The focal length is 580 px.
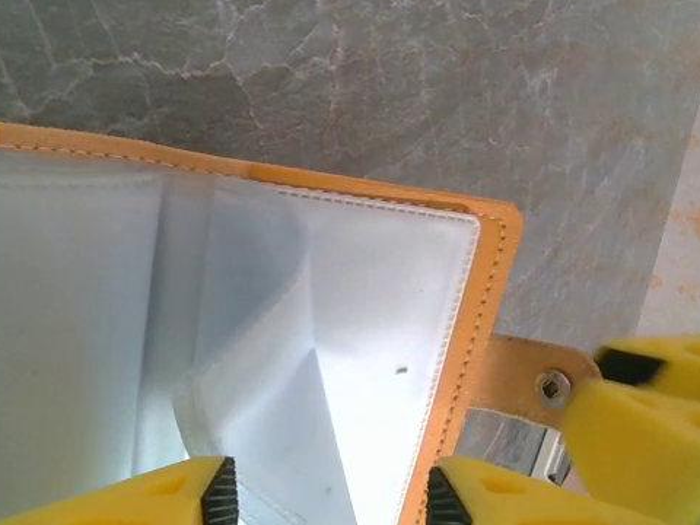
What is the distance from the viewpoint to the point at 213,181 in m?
0.10

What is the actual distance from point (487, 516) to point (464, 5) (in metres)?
0.15

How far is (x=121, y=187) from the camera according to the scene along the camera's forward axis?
9.4cm

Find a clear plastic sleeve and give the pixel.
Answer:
[289,401]

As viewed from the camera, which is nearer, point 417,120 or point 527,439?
point 417,120

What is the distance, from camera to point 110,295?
9.8 centimetres

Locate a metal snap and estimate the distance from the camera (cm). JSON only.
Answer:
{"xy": [553, 385], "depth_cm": 14.5}

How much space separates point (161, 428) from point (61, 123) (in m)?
0.06

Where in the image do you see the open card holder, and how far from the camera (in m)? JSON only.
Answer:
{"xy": [12, 328], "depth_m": 0.087}

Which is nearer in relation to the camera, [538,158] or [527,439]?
[538,158]

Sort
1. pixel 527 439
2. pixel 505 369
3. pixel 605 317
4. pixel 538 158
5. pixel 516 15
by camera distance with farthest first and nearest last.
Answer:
pixel 605 317
pixel 527 439
pixel 538 158
pixel 516 15
pixel 505 369

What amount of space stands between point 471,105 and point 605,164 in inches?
6.85

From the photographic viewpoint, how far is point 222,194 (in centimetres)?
10.6

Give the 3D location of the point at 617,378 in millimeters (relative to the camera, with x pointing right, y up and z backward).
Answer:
(73, -32, -159)

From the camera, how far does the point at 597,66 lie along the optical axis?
0.906 ft

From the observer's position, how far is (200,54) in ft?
0.35

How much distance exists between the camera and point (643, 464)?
120 millimetres

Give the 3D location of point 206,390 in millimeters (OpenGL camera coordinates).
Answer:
(-26, -23, -102)

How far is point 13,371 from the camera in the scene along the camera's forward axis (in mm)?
88
